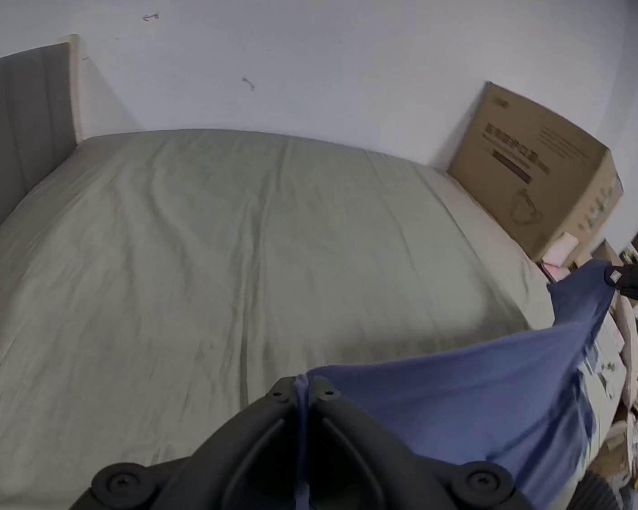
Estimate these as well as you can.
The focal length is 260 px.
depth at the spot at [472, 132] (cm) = 93.9
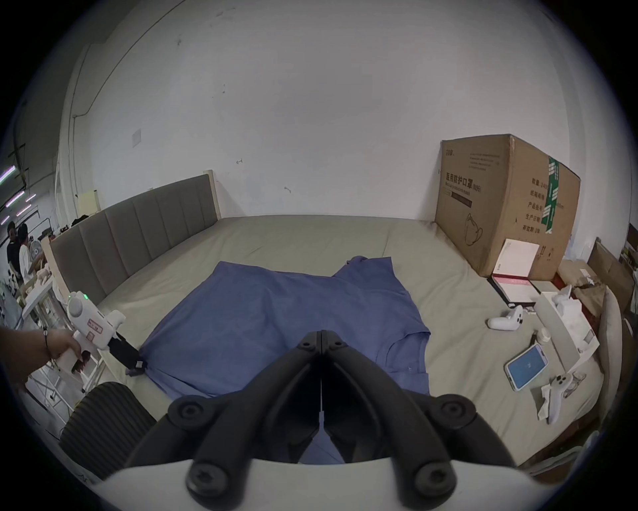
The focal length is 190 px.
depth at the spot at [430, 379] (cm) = 26.1
